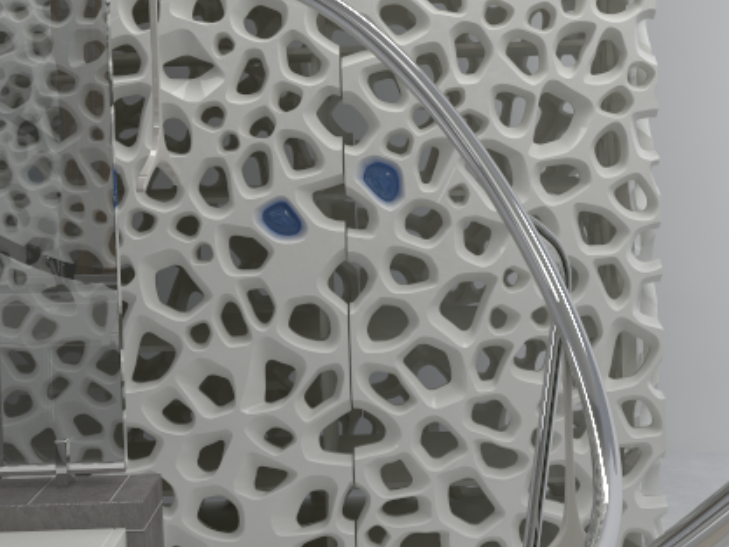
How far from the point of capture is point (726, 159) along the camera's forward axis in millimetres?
7102

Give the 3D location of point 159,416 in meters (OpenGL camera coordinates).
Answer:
(-0.65, -0.45, -5.01)

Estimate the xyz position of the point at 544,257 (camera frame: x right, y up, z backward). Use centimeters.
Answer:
(42, 4, -358)

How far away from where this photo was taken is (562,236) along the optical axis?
489 centimetres

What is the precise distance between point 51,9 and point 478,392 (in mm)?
2621

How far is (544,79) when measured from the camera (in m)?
4.84

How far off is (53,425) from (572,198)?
2.54 m

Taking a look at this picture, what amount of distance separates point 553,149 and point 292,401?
1148mm

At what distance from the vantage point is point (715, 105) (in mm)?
7079

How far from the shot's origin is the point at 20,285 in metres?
2.67

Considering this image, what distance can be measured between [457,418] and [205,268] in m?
0.93

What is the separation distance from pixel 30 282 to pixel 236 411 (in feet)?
7.68

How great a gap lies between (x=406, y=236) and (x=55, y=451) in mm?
2374

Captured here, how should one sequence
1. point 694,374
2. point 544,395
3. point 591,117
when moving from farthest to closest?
point 694,374 → point 591,117 → point 544,395

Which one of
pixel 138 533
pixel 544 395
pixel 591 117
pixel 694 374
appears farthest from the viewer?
pixel 694 374

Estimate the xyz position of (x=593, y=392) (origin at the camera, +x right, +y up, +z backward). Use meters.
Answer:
(0.49, -0.25, -3.33)

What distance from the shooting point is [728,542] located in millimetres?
1264

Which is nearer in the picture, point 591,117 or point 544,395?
point 544,395

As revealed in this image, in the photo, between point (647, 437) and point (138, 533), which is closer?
point (138, 533)

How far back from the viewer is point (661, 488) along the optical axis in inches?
260

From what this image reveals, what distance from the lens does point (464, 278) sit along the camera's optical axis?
4.94m

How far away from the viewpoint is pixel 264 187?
4931 millimetres

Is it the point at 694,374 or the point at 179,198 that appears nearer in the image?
the point at 179,198
